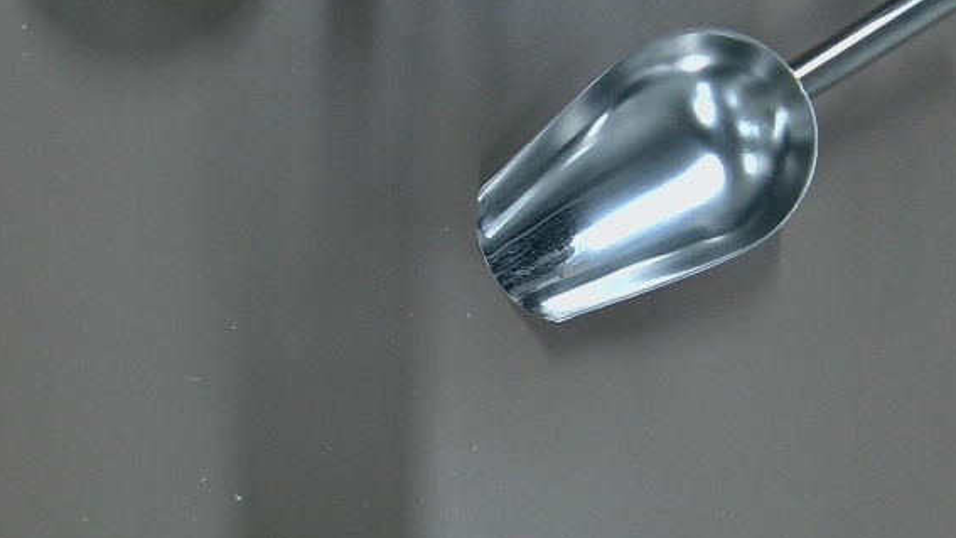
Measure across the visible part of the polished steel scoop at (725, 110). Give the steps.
True span ≈ 9.3 cm
Endpoints: (693, 31), (775, 232)
Span in pixels = √((775 - 693)² + (232 - 31)²) = 217 px
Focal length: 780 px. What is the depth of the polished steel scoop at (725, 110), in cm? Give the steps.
Depth = focal length × true span / span in pixels = 780 × 9.3 / 217 = 33.4 cm
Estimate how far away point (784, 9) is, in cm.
36.1
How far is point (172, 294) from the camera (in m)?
0.387
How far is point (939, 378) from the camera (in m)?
0.352
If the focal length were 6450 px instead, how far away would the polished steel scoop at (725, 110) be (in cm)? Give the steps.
Depth = focal length × true span / span in pixels = 6450 × 9.3 / 217 = 276.4 cm
